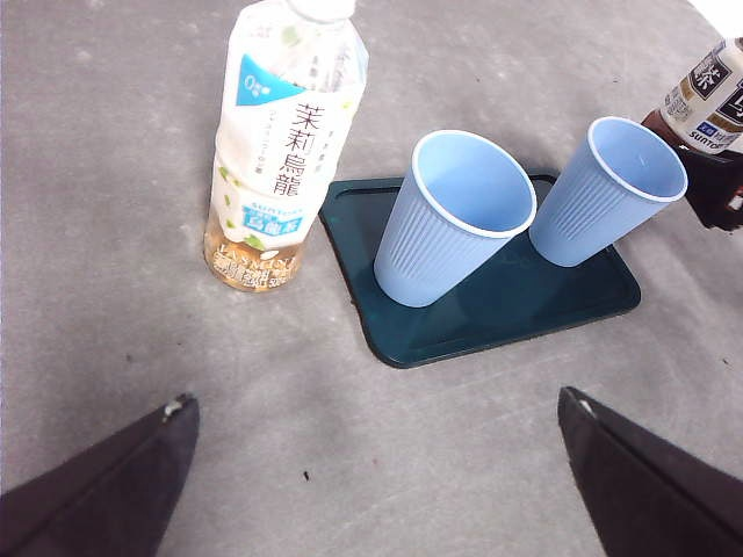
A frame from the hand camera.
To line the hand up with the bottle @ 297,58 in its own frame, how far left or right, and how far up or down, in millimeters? You'd move 36 millimeters to the left and 80 millimeters up.
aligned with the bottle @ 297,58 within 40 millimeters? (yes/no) no
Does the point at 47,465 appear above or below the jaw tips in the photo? In the photo, the point at 47,465 is below the jaw tips.
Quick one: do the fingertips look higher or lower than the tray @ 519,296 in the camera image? In the camera image, the fingertips appear lower than the tray @ 519,296.
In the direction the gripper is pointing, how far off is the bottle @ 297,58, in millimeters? Approximately 138 millimeters.
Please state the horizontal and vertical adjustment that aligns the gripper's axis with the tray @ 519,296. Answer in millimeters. The in-plane displacement from the gripper axis to the tray @ 519,296 amounts to 115 millimeters to the right and 96 millimeters down.
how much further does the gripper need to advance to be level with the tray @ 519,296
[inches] About 11.8 inches.
